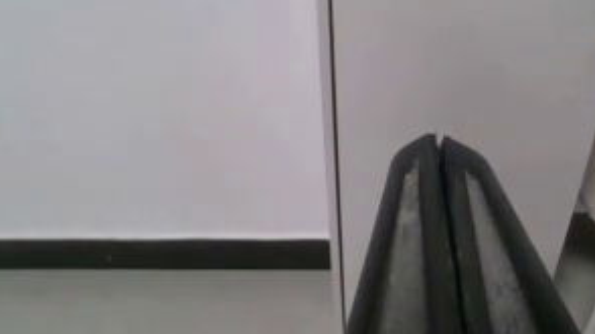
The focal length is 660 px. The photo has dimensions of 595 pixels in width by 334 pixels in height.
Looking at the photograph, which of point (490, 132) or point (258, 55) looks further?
point (258, 55)

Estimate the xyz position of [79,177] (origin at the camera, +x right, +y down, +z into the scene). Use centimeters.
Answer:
(-32.8, 1.6, 106.8)

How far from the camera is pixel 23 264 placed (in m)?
1.199

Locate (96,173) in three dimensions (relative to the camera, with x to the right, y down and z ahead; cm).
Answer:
(-30.1, 1.0, 105.9)

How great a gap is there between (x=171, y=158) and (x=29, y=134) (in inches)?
7.88

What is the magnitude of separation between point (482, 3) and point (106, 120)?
636 mm

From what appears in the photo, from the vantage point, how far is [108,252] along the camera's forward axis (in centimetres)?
116.3

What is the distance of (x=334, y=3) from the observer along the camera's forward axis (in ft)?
1.666

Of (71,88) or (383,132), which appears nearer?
(383,132)

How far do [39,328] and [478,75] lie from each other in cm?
86.8

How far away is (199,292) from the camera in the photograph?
1.140m

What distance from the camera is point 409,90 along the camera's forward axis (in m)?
0.564

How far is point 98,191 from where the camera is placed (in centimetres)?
108.7

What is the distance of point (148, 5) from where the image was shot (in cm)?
85.5

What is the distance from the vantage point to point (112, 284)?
116.7 centimetres

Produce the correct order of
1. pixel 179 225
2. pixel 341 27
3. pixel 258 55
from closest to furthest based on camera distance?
pixel 341 27 < pixel 258 55 < pixel 179 225

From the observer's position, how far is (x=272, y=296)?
112.1 cm

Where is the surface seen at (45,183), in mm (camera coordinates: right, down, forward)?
(-383, 26, 1081)

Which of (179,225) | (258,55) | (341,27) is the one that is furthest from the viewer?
(179,225)

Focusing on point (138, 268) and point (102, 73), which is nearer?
point (102, 73)

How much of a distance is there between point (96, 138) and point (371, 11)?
61.0cm

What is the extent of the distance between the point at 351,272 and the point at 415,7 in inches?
12.37

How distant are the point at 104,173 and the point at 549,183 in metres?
0.685
